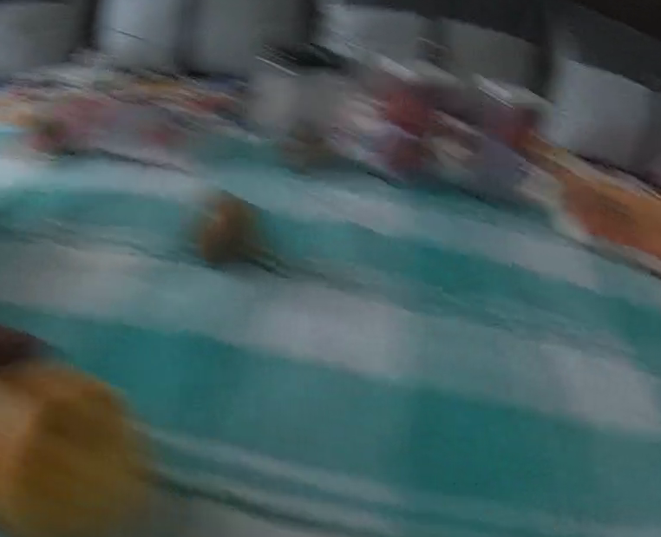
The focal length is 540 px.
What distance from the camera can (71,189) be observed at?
0.433 meters

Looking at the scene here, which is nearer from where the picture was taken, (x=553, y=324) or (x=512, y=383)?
(x=512, y=383)

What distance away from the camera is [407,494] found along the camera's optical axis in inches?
8.47

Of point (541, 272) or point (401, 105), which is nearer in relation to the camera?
point (541, 272)

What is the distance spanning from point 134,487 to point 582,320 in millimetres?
340

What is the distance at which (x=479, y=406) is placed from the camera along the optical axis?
27.3 centimetres

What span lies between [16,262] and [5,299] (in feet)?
0.153

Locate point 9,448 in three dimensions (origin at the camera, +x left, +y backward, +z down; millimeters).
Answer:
(101, -140, 53)

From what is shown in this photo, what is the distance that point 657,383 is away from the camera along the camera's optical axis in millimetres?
327

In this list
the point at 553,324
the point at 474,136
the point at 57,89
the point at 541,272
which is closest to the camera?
the point at 553,324

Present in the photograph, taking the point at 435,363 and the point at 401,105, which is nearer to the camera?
the point at 435,363

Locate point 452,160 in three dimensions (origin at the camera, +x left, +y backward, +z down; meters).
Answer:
(-0.131, -0.557, -0.119)

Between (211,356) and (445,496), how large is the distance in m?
0.137

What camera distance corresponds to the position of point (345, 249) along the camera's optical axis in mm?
394

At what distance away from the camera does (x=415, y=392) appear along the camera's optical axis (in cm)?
27.3

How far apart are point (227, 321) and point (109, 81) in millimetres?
1104

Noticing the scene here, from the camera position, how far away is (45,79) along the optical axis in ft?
3.883

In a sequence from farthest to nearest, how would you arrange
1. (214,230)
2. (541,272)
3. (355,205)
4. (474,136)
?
(474,136)
(355,205)
(541,272)
(214,230)

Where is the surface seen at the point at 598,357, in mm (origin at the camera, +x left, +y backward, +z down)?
(-189, -338, 51)

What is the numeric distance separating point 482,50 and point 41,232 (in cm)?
116.9

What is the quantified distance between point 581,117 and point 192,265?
1213 millimetres

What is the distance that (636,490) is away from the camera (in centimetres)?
23.8

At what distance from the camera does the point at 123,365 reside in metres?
0.253
